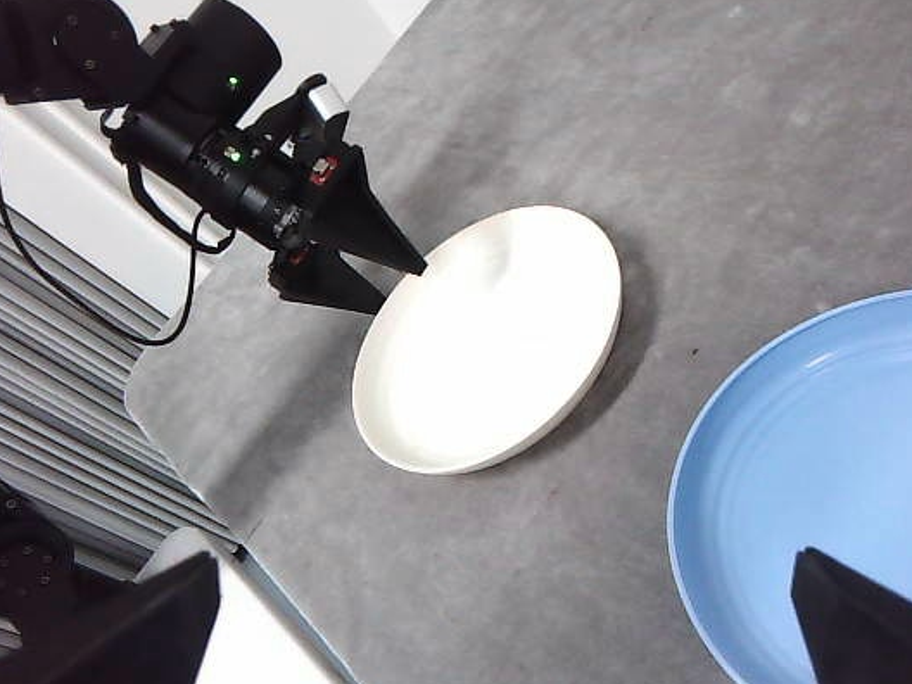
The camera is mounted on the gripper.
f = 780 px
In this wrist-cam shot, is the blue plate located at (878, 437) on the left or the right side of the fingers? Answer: right
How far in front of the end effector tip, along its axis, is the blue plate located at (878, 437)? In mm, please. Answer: around 203 mm
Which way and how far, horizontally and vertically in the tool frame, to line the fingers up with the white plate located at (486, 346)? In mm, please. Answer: left 13 mm, down 86 mm
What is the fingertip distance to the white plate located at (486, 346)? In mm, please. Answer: around 390 mm
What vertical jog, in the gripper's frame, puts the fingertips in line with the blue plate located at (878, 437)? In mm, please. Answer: down 70 mm
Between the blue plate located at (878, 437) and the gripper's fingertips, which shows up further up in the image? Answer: the blue plate located at (878, 437)
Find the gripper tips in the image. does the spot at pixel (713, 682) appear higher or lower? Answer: lower
